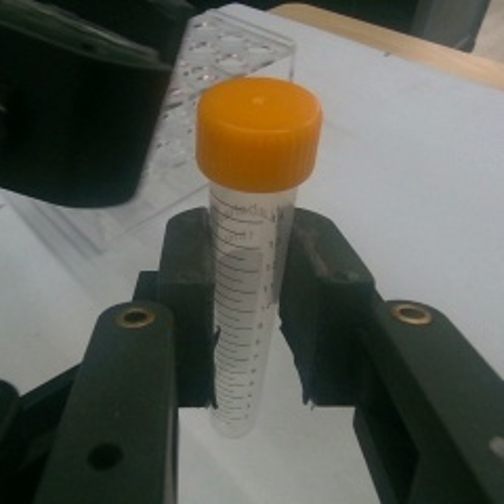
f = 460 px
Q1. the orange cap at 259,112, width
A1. Approximately 1.7 cm.

